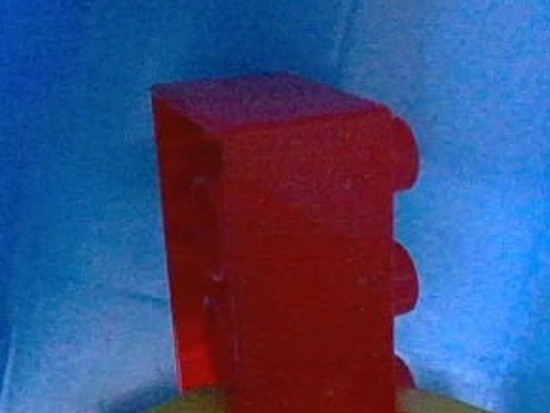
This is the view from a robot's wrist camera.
Given 40 mm, is the small red studded plastic brick at column 294, row 260 nearer the camera than that?
No.
Given 60 mm, is the spot at column 188, row 328 nearer the camera than that?
No.
Given 200 mm, is the spot at column 228, row 31 nearer the camera than that?
Yes.
Given 120 mm, is the spot at column 317, row 385 nearer the camera than that?
Yes.
Given 50 mm, is the spot at column 54, row 374 nearer the camera than that?
No.
